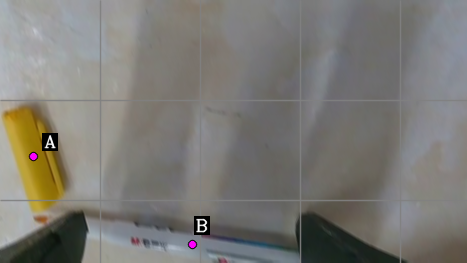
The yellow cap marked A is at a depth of 15 centimeters.
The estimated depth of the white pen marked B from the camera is 16 centimeters.
